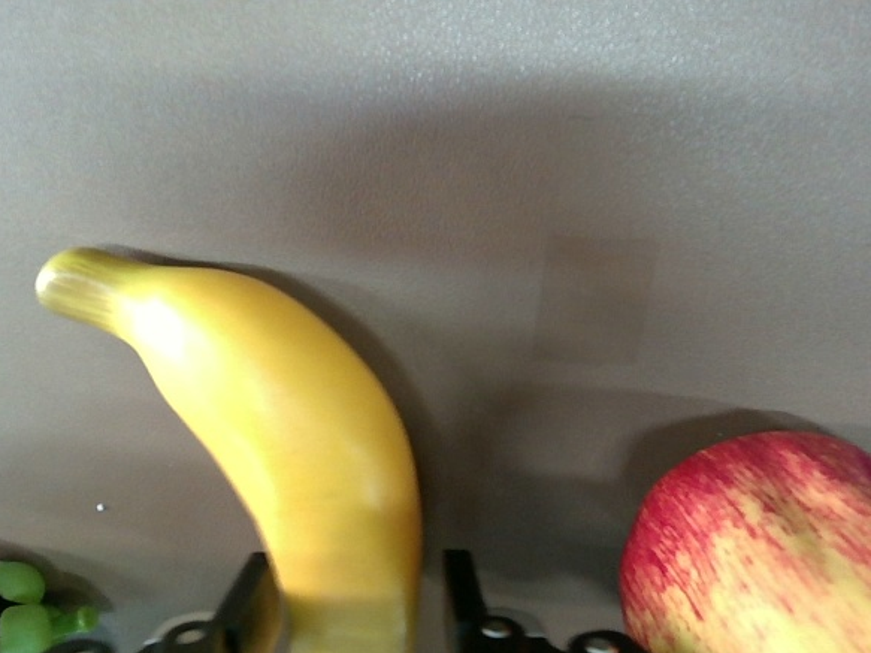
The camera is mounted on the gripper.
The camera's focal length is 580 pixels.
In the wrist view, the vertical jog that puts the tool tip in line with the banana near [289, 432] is 5.2 cm up.
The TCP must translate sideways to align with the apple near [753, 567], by 7.3 cm to the right.
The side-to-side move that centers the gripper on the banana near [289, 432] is 1.2 cm to the left.
